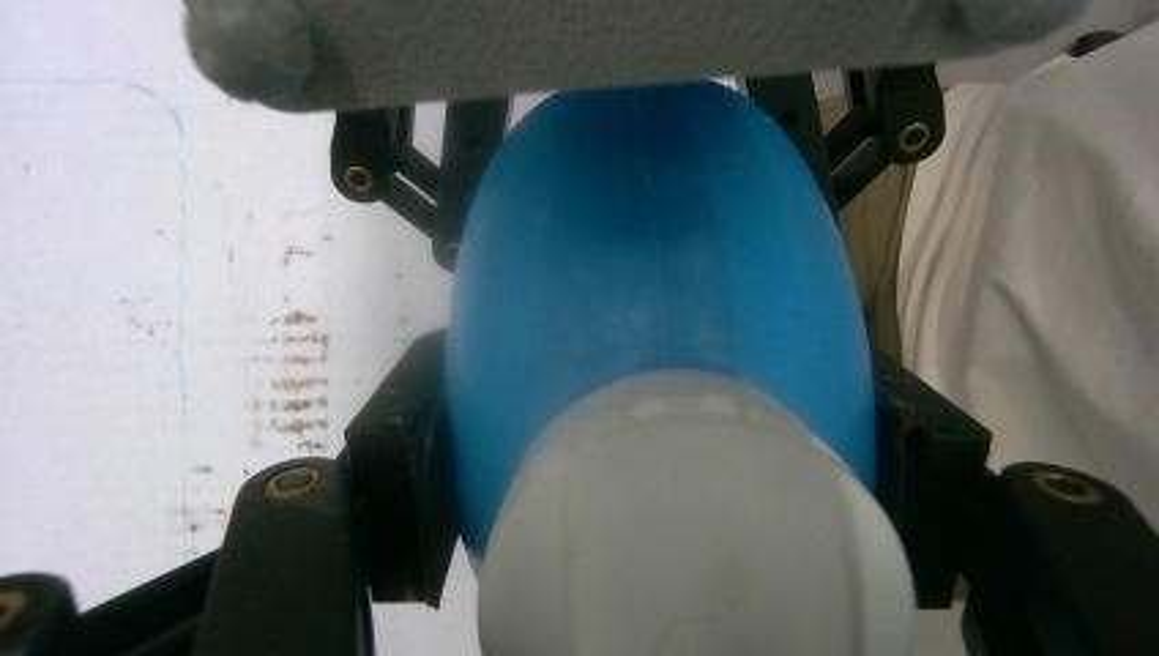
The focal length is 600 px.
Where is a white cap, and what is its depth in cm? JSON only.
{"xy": [698, 534], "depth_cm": 5.2}
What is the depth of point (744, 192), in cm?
7.3
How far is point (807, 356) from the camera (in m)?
0.070
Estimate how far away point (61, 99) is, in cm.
30.3
